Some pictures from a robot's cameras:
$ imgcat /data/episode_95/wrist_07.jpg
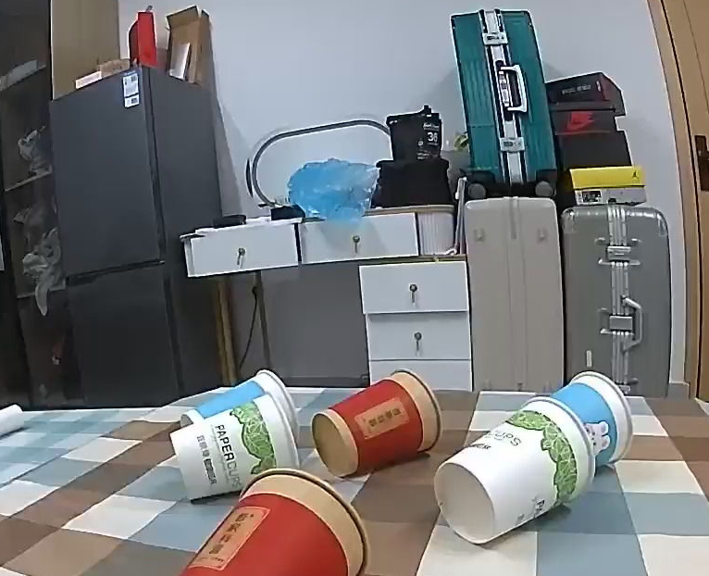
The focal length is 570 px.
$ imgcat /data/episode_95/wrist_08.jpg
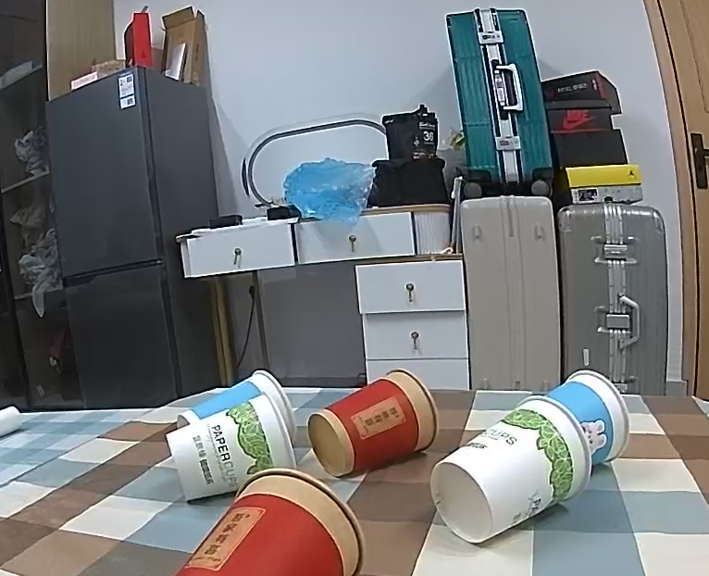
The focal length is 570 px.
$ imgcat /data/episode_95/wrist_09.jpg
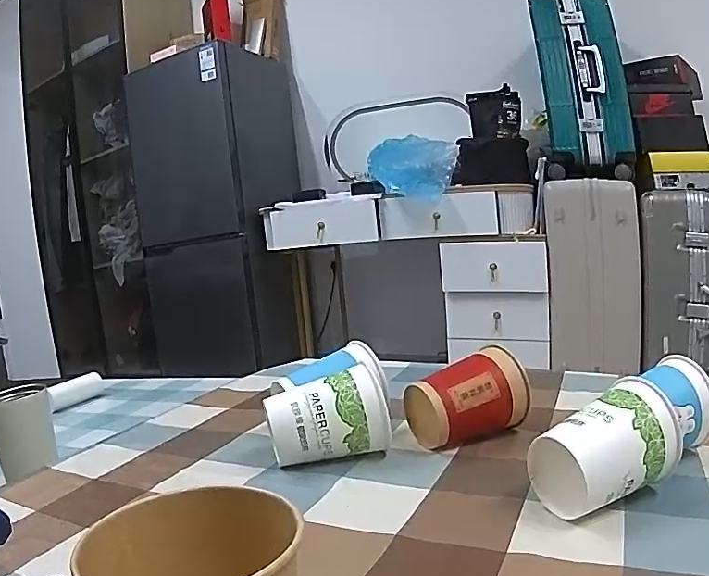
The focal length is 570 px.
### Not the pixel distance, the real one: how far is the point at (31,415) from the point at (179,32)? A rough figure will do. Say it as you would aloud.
eight feet

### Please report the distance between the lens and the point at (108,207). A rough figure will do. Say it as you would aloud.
eight feet

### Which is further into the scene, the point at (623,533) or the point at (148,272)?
the point at (148,272)

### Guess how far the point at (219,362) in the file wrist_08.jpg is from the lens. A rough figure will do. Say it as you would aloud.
eight feet

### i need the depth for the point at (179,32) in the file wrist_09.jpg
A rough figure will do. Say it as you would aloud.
eight feet

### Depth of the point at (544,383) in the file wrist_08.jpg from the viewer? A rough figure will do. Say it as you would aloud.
six feet

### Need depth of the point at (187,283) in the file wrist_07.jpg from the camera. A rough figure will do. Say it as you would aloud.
seven feet

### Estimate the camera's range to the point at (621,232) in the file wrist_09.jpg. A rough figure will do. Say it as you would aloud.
five feet

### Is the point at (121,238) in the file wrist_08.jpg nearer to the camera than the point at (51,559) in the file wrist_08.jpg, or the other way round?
the point at (51,559) in the file wrist_08.jpg

